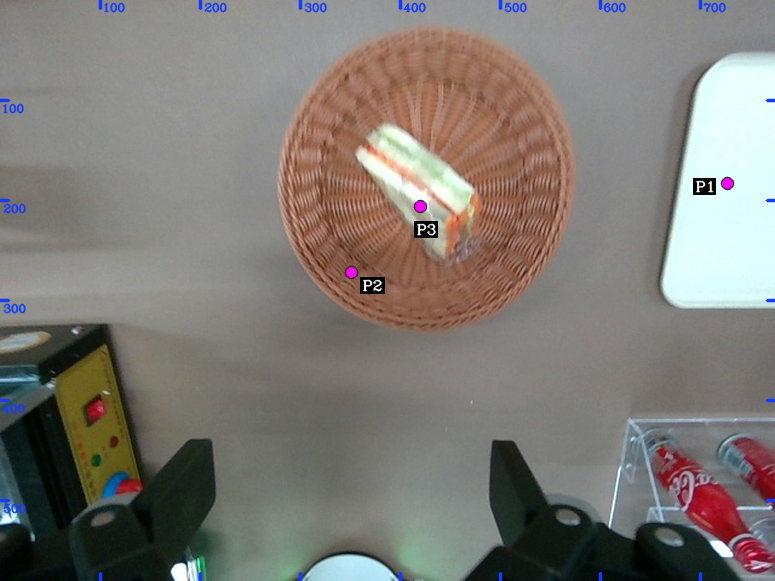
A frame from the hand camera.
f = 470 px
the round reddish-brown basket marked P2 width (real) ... 11.4 inches
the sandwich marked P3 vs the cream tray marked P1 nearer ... the sandwich
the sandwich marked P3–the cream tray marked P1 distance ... 14.1 inches
